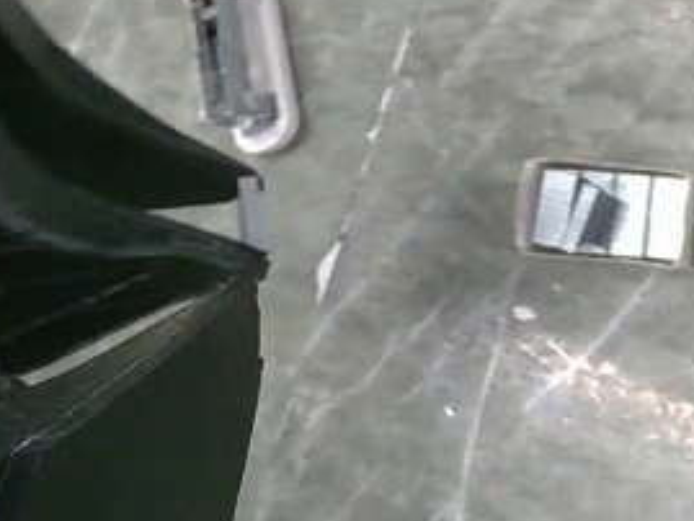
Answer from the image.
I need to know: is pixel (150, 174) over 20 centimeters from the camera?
yep

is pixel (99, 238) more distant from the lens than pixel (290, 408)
nope

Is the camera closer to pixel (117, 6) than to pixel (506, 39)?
nope

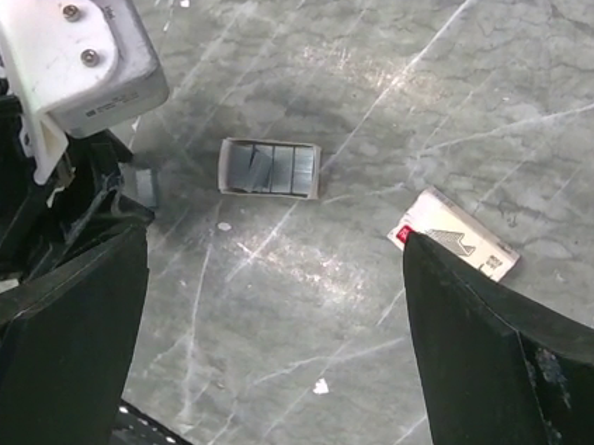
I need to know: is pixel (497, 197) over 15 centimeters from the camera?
yep

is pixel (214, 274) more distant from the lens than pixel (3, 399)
yep

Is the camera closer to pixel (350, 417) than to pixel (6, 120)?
nope

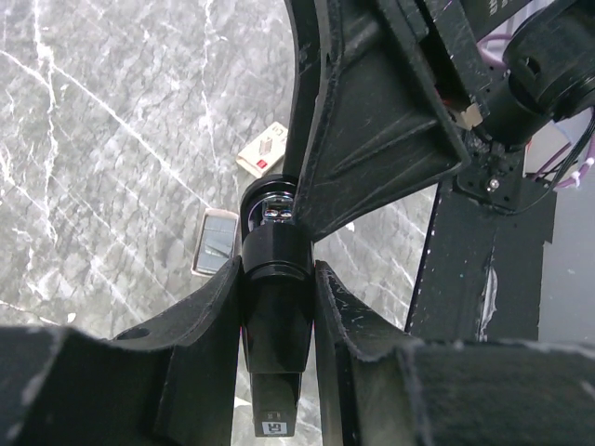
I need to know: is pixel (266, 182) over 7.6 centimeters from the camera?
yep

